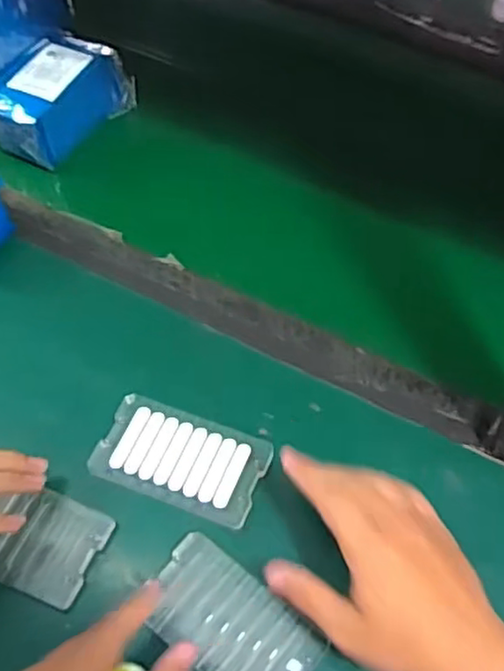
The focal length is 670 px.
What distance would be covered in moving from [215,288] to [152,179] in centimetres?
20.2

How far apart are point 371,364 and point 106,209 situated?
13.02 inches

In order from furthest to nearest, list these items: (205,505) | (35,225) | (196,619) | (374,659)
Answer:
(35,225), (205,505), (196,619), (374,659)

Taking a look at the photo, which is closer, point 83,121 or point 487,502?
point 487,502

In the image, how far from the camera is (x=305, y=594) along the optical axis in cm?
38.9

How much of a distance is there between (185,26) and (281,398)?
0.93 m

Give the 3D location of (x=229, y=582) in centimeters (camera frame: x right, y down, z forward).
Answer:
(-1.5, 16.9, 44.9)

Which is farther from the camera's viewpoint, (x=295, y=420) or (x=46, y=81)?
(x=46, y=81)

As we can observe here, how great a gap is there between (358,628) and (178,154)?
0.55 meters

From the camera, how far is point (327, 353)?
1.827 feet

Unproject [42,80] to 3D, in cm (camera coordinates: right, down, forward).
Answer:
(-19.2, -23.6, 66.0)

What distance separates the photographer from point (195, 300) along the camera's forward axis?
1.925 feet

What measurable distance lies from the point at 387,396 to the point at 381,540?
0.563 feet

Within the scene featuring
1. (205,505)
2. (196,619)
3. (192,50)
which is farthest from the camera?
(192,50)

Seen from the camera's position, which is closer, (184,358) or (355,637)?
(355,637)

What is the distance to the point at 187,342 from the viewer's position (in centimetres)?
56.4

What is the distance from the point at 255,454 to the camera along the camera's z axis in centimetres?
50.0

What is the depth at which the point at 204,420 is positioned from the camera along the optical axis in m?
0.52

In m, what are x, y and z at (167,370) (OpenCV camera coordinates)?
(-0.067, 0.029, 0.551)

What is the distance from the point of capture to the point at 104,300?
23.16 inches

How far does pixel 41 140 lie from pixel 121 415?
11.32 inches

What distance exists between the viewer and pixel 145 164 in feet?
2.44

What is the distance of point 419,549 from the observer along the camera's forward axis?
0.38 metres
